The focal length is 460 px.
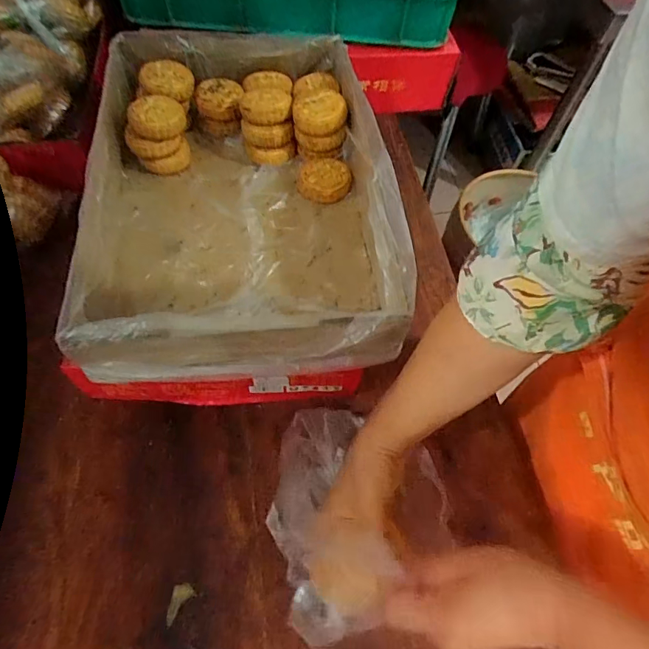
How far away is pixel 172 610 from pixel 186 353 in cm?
25.0

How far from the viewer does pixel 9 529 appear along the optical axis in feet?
1.465

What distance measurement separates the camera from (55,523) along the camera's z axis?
0.459 m

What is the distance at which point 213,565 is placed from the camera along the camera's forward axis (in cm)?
46.1

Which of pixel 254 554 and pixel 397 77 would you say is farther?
pixel 397 77

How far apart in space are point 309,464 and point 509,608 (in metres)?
0.229

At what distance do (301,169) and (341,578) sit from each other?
1.516ft

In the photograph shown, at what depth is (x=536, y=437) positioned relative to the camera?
60.1 cm

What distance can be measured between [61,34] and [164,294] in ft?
1.311

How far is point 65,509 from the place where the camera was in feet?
1.527

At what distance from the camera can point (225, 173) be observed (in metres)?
0.599

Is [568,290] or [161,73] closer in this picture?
[568,290]

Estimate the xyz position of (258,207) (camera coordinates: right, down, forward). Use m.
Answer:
(-0.082, -0.145, 0.569)

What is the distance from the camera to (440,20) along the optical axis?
68.2 centimetres

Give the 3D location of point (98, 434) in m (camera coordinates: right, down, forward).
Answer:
(-0.250, 0.121, 0.506)

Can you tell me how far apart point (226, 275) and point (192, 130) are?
0.228 meters

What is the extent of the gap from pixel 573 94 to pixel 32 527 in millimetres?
1399

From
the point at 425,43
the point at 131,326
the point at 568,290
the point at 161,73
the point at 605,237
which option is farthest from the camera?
the point at 425,43

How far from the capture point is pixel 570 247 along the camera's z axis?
282 mm

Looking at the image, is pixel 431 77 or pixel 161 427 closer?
pixel 161 427

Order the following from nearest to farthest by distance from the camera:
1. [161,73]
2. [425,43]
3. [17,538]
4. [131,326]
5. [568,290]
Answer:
[568,290] → [131,326] → [17,538] → [161,73] → [425,43]

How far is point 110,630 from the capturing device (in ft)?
1.399

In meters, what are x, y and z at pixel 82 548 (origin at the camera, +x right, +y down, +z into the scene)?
(-0.239, 0.222, 0.454)
